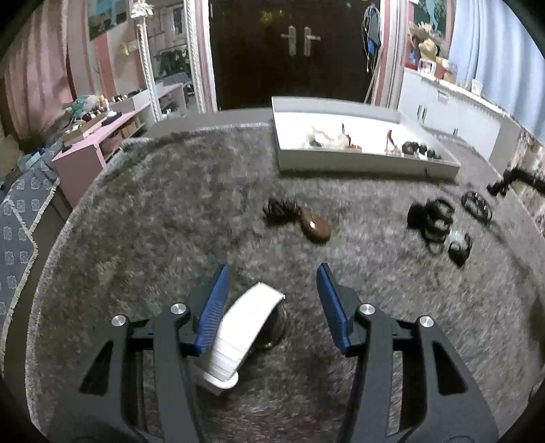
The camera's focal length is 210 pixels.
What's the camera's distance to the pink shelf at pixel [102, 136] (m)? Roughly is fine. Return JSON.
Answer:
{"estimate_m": 0.79}
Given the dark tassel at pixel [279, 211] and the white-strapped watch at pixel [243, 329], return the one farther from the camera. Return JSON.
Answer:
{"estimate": "dark tassel"}
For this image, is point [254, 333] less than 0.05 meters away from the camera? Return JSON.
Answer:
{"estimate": false}
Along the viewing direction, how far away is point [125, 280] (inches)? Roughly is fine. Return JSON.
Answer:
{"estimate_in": 6}
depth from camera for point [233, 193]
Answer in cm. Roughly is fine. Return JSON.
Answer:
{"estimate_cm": 24}
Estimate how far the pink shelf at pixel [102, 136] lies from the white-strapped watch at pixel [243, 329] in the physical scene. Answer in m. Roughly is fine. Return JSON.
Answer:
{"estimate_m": 1.23}
